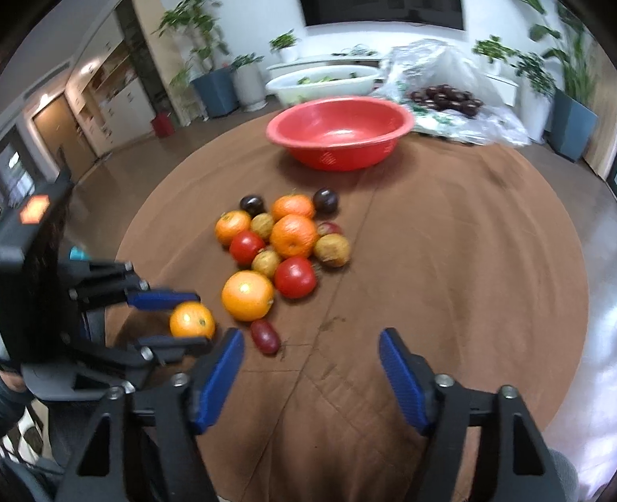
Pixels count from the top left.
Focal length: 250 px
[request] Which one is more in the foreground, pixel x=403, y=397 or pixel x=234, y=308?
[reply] Pixel x=403, y=397
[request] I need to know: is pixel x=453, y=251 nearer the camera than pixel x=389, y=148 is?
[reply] Yes
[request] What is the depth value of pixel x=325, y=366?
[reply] 15.3 centimetres
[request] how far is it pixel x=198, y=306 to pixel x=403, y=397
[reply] 15.3 centimetres
